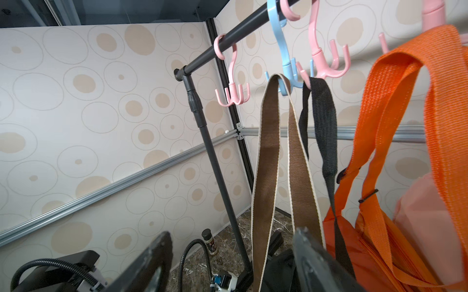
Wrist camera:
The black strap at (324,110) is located 16.9 cm from the end effector's fingertips.
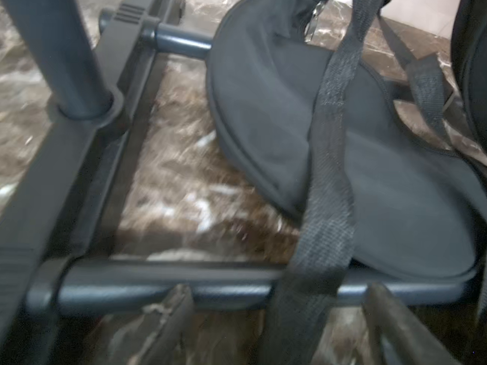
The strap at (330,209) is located 3.9 cm from the end effector's fingertips.
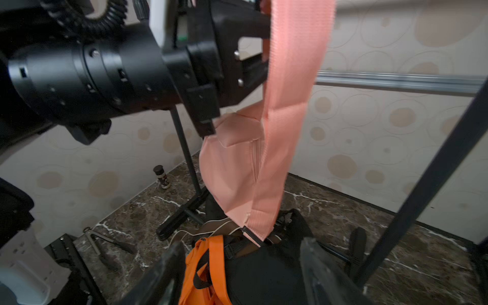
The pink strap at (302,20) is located 12.5 cm from the end effector's fingertips.
